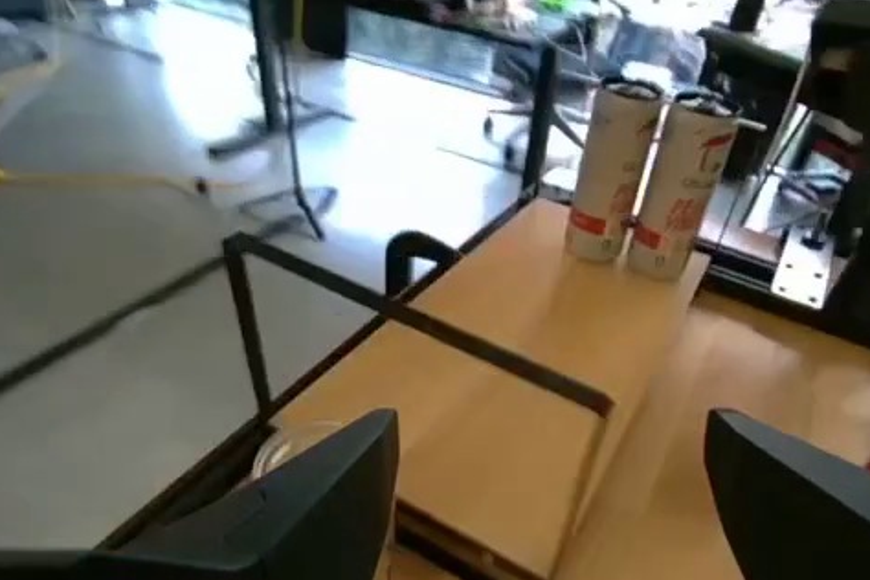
**Question:** Based on the photo, is the white can at (x=628, y=101) too wide to grip with fingers that open to 3 cm?
**Answer:** yes

**Question:** To place the white can at (x=628, y=101) at the horizontal centre of the image, should we move it left or right?
**Answer:** left

